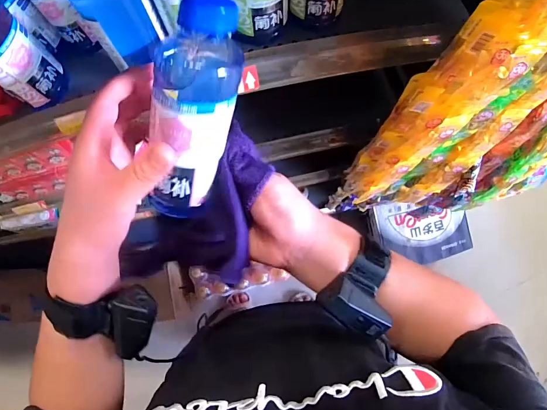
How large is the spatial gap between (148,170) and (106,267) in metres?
0.100

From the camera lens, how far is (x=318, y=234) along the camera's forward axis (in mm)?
312

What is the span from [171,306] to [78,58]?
0.846m

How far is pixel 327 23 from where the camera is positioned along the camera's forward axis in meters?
0.361

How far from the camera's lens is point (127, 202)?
22.5 cm

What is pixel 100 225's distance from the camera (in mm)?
229

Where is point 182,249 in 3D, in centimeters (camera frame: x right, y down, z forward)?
(-8.3, 4.3, 32.7)

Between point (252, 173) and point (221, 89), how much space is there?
0.260 feet

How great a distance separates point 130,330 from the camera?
0.881 feet

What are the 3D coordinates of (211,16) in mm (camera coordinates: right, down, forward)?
(-37, -121, 207)

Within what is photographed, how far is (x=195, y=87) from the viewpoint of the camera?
0.229 meters

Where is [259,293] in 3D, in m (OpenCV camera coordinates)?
(-0.046, 0.339, 1.348)

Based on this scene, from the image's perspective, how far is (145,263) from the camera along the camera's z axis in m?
0.358

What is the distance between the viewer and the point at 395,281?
1.018 ft

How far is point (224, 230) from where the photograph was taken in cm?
30.4
